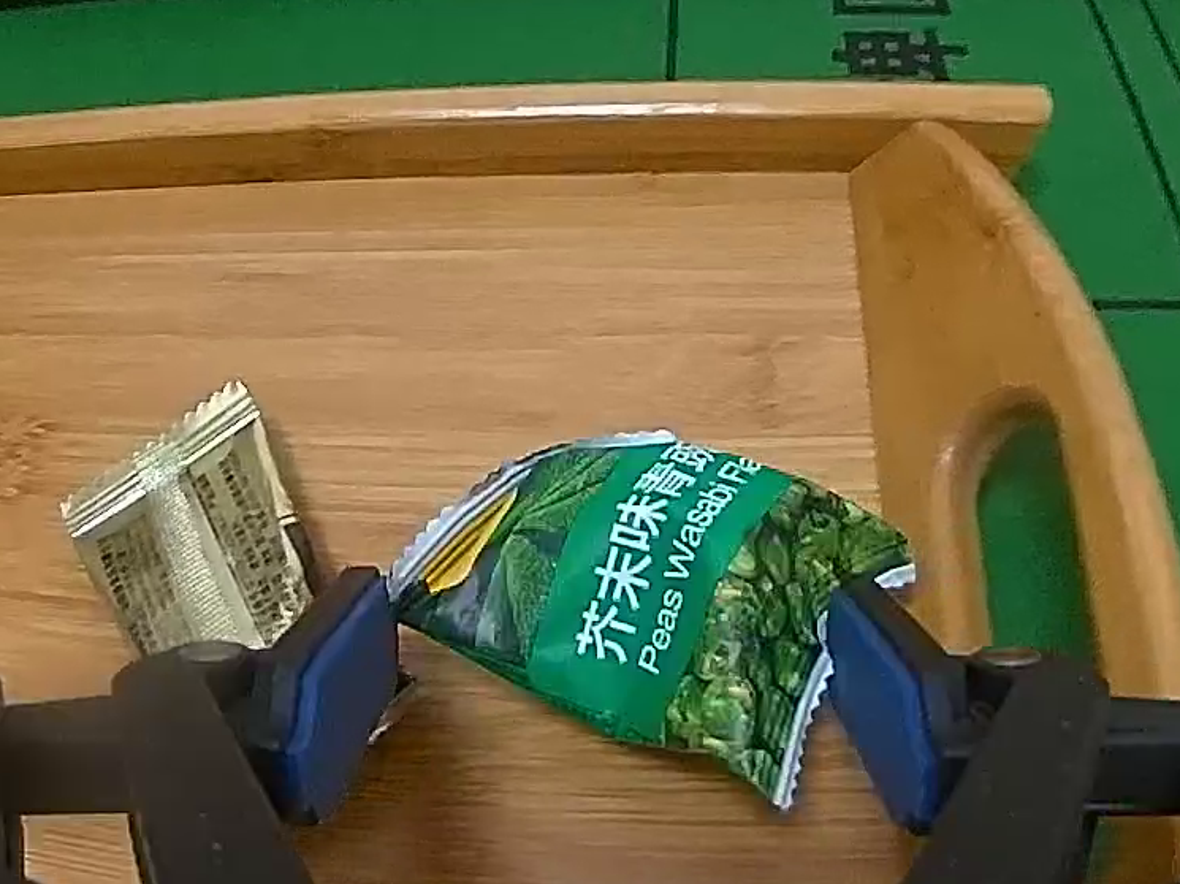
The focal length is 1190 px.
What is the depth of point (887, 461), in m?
0.198
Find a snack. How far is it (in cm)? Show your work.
Position in the image: (648, 586)
Edges: (577, 713), (717, 452)
Span in pixels = √((717 − 577)² + (713 − 452)²) = 296 px
True span ≈ 3.8 cm
Depth = focal length × true span / span in pixels = 1190 × 3.8 / 296 = 15.3 cm
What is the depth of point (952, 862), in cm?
6.5
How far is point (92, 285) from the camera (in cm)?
24.5
